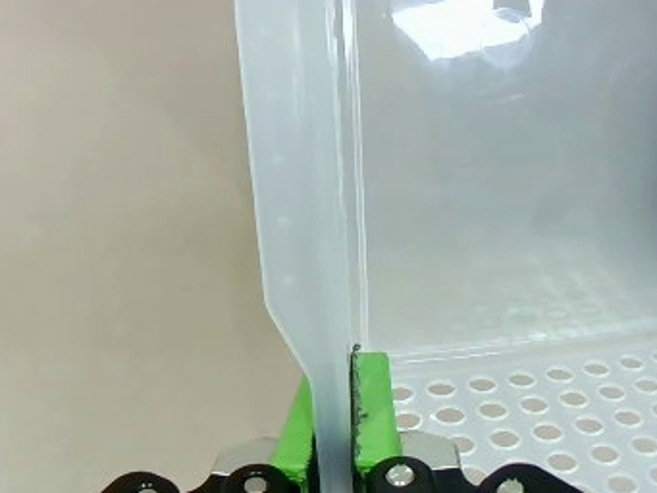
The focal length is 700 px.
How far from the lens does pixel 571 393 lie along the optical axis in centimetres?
19.3

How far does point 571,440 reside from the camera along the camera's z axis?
0.176 metres

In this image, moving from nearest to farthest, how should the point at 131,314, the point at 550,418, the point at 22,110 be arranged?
the point at 550,418 < the point at 22,110 < the point at 131,314

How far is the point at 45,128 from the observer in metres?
0.217

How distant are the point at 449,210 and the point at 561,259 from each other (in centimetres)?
4.1

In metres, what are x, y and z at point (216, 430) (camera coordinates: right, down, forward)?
(-0.044, 0.073, 0.267)

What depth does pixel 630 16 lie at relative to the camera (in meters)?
0.180

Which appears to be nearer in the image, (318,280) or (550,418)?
(318,280)

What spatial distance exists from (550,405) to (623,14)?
113mm

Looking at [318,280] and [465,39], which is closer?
[318,280]

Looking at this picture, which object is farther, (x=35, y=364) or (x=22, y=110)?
(x=35, y=364)

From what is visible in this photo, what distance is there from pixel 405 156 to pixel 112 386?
148 millimetres

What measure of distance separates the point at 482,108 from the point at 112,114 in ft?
0.378

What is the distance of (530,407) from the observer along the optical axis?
19.0cm

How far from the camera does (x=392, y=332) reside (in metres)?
0.224

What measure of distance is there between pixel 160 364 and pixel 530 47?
172 mm

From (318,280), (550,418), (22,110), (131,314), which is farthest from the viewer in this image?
(131,314)

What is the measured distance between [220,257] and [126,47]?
0.076 metres

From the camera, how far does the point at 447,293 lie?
0.715 ft

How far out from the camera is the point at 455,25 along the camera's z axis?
183 millimetres

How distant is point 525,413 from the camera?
18.9cm

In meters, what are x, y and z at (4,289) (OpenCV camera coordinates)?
(-0.123, 0.018, 0.247)

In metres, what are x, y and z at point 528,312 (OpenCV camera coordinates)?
(0.065, 0.022, 0.219)
